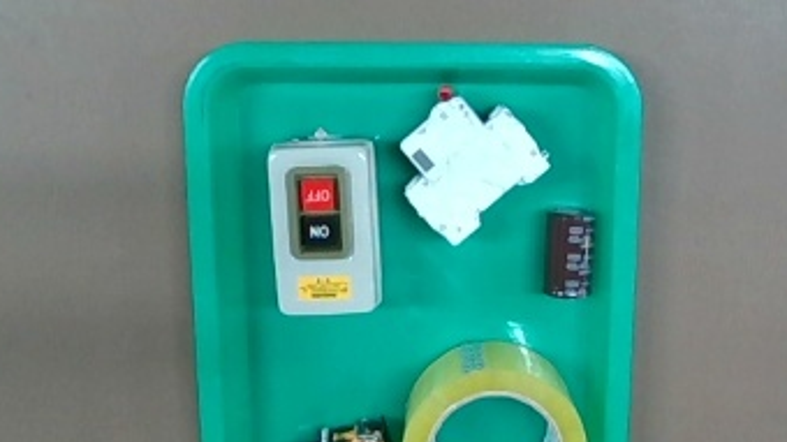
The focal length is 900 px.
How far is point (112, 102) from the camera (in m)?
0.539
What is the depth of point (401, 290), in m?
0.562
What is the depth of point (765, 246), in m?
0.557
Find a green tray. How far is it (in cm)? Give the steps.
Position in the image: (278, 376)
Opposite edges: (195, 306), (633, 306)
Span in the image = 633 - 195 = 438 px
Actual span ≈ 26.1 cm
Distance = focal length · actual span / span in the image = 900 · 26.1 / 438 = 53.6 cm
